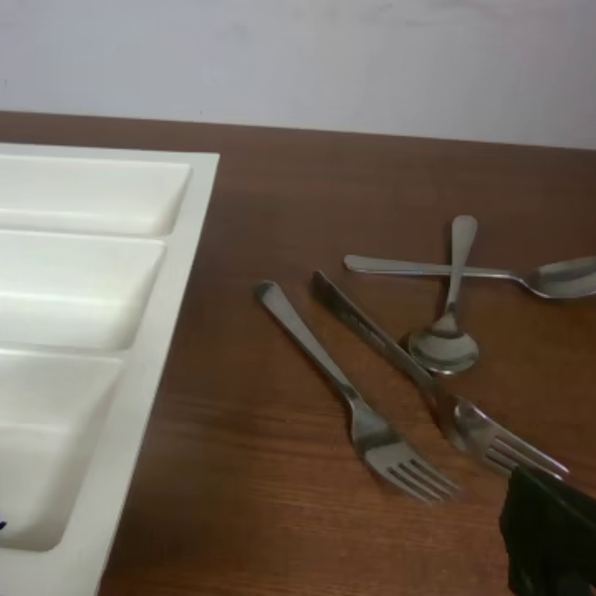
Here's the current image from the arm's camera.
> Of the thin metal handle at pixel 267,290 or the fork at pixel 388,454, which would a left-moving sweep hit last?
the thin metal handle
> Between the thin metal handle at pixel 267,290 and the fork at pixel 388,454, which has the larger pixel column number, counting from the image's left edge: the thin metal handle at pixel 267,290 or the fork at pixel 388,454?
the fork
